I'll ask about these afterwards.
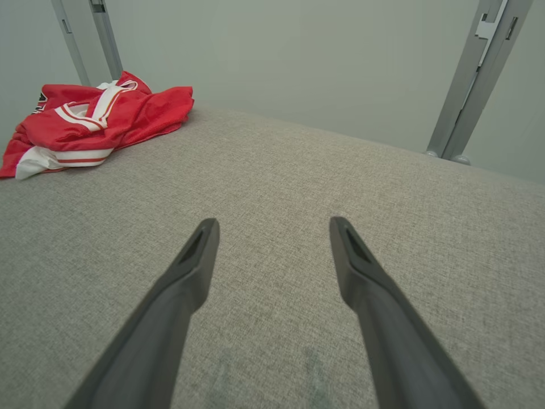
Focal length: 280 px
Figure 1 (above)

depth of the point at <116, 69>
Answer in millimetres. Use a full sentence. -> As far as I can tell, the point at <116, 69> is 799 mm from the camera.
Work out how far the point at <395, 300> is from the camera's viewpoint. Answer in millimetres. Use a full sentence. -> The camera sees the point at <395, 300> at a depth of 74 mm.
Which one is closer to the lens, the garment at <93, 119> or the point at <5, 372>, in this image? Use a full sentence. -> Looking at the garment at <93, 119> and the point at <5, 372>, what sits nearer the lens is the point at <5, 372>.
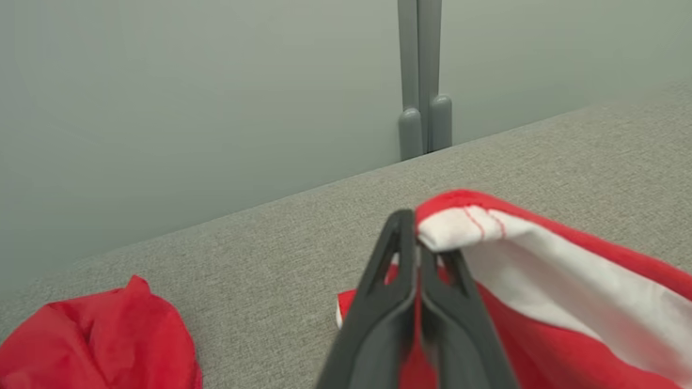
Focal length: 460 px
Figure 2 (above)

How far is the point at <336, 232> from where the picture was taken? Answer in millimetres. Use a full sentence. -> The point at <336, 232> lies at roughly 346 mm from the camera.
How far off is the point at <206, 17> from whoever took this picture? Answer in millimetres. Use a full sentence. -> The distance from the camera to the point at <206, 17> comes out to 511 mm.
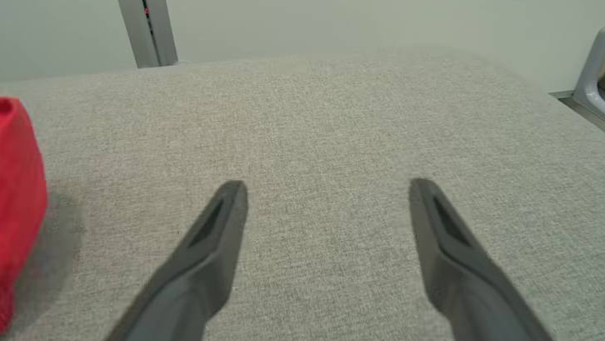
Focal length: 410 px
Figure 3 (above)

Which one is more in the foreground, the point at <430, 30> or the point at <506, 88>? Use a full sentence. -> Of the point at <430, 30> and the point at <506, 88>, the shallower in depth is the point at <506, 88>.
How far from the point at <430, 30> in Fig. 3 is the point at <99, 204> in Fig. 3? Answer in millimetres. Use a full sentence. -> Between the point at <99, 204> in Fig. 3 and the point at <430, 30> in Fig. 3, the distance is 718 mm.
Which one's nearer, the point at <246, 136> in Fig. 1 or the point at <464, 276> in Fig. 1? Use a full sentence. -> The nearer to the camera, of the point at <246, 136> in Fig. 1 and the point at <464, 276> in Fig. 1, is the point at <464, 276> in Fig. 1.
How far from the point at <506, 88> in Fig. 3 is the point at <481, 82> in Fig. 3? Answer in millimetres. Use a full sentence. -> As the crow flies, the point at <481, 82> in Fig. 3 to the point at <506, 88> in Fig. 3 is 22 mm.
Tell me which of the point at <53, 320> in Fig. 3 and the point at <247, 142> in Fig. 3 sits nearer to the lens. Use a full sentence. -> Comparing how far the point at <53, 320> in Fig. 3 and the point at <247, 142> in Fig. 3 are from the camera, the nearer is the point at <53, 320> in Fig. 3.
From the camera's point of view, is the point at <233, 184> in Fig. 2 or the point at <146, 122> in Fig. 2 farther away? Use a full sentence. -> Out of the point at <146, 122> in Fig. 2 and the point at <233, 184> in Fig. 2, the one further from the camera is the point at <233, 184> in Fig. 2.
